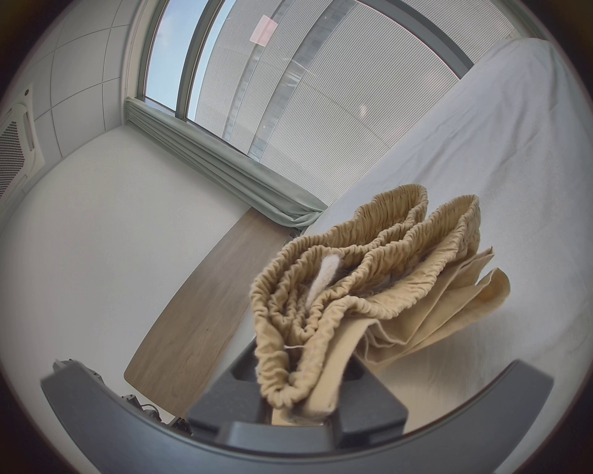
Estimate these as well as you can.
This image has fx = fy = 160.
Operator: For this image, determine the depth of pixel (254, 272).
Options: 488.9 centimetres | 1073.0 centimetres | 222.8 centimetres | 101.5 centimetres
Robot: 101.5 centimetres
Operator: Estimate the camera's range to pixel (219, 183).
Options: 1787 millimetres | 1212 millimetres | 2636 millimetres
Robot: 1212 millimetres
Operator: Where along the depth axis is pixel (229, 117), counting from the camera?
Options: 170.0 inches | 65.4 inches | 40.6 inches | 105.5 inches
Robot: 40.6 inches
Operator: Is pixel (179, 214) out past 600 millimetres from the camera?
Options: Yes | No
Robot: Yes
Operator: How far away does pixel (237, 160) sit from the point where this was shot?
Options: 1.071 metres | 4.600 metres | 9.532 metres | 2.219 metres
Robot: 1.071 metres
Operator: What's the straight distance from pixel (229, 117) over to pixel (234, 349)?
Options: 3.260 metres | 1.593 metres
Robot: 1.593 metres
